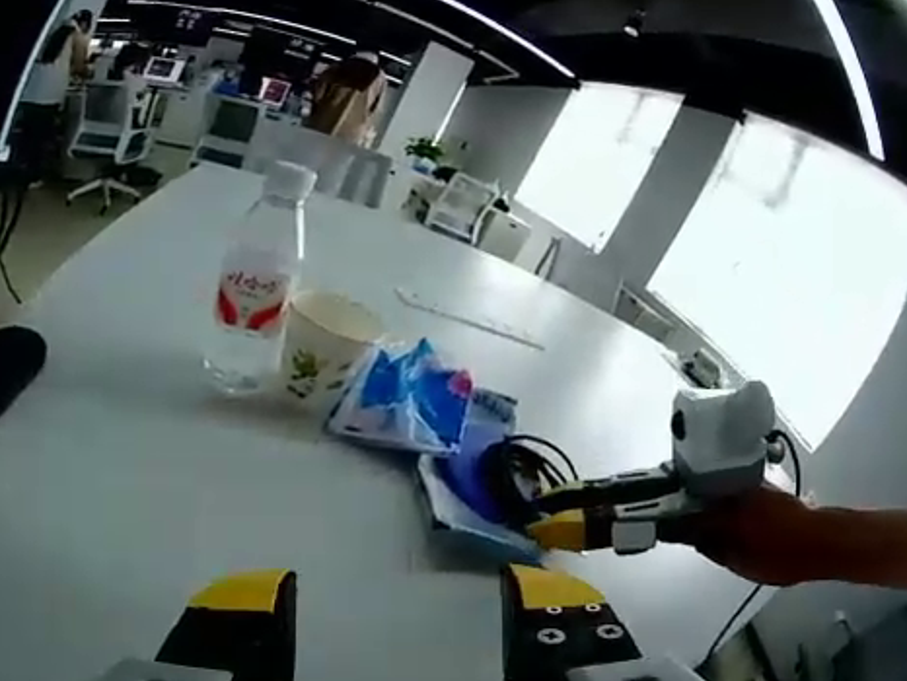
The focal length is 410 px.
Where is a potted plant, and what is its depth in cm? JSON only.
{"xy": [423, 152], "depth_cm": 325.6}
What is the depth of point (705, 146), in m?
2.071
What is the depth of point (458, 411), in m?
0.363
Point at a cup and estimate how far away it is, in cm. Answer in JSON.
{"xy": [312, 358], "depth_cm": 28.6}
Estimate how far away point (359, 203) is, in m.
1.126
